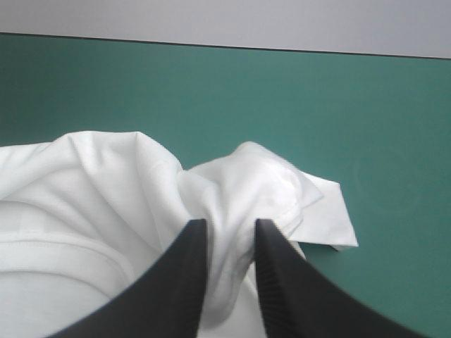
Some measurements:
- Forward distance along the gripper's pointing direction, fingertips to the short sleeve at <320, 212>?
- ~13.8 cm
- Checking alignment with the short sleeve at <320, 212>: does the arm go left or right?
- right
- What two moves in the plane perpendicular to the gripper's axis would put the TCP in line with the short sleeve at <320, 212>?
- 7.4 cm to the right, 6.8 cm down
